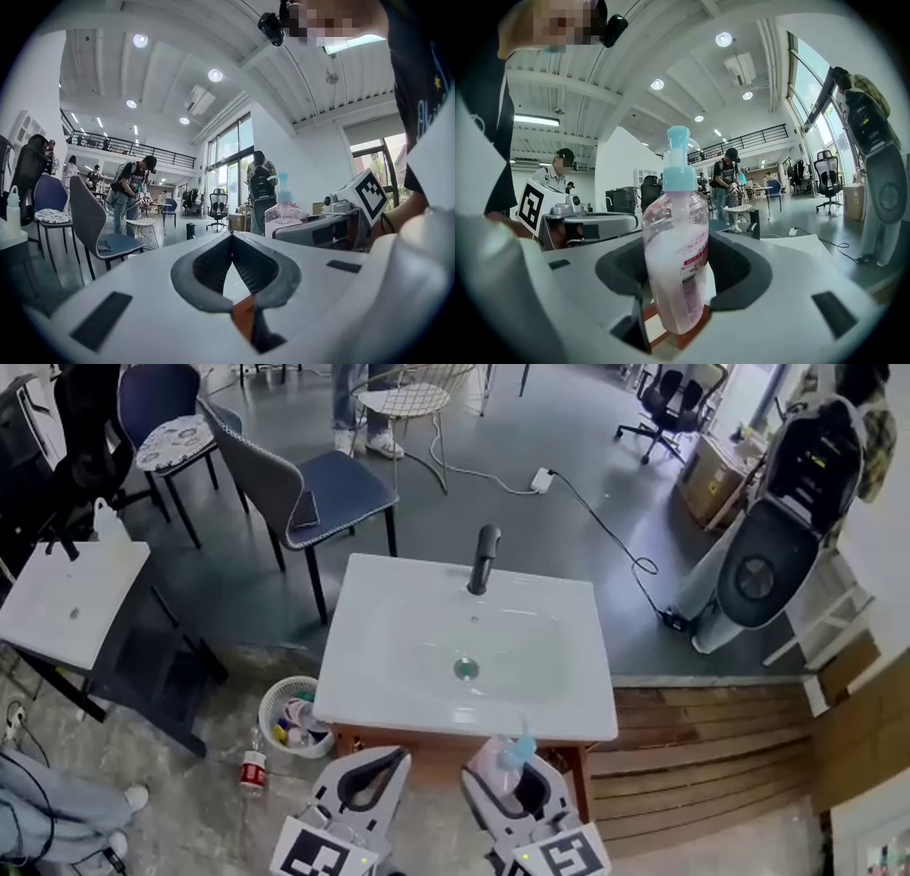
1. Out of point column 227, row 225 and the bottle at column 285, row 207, which is closer in?
A) the bottle at column 285, row 207
B) point column 227, row 225
A)
2. depth check: point column 245, row 108 vs point column 271, row 139, which is farther
A) point column 245, row 108
B) point column 271, row 139
A)
3. For this image, determine the depth of point column 181, row 225.
A) 2.87 meters
B) 5.87 meters
A)
4. Next: point column 257, row 99 or point column 250, row 218, which is closer to the camera?
A) point column 250, row 218
B) point column 257, row 99
B)
5. In three-dimensional space, how far apart are point column 257, row 99 and the bottle at column 285, row 207?
A) 1.13 meters
B) 2.98 meters
C) 0.69 meters
D) 1.83 meters
D)
6. Estimate the camera's range to point column 250, row 230.
A) 1.30 meters
B) 2.22 meters
B)
7. Judging from the image, how far is point column 250, row 218 from point column 250, row 230?
A) 0.06 meters
B) 0.03 meters
C) 0.12 meters
D) 0.25 meters
D)
